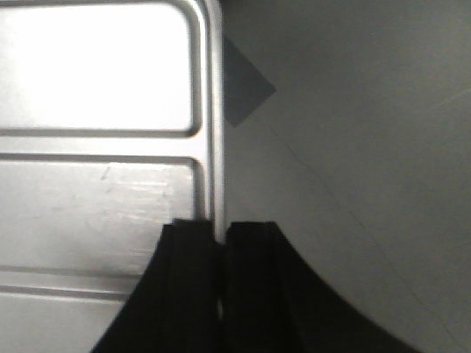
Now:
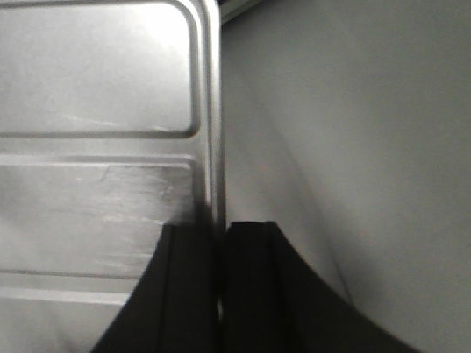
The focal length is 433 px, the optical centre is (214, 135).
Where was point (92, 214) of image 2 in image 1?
[95, 211]
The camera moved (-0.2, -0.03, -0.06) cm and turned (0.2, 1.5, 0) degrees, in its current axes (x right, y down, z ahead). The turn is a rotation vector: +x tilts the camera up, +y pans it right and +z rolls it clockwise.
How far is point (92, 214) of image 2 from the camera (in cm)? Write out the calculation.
In image 1: (95, 211)
Lens distortion: small
Without the rotation = (95, 211) rotated by (-0.2, -1.5, 0) degrees = (83, 213)
Shift in x = 83 - 92 = -9 px, too small to triangulate
Estimated depth ≈ 10.2 cm
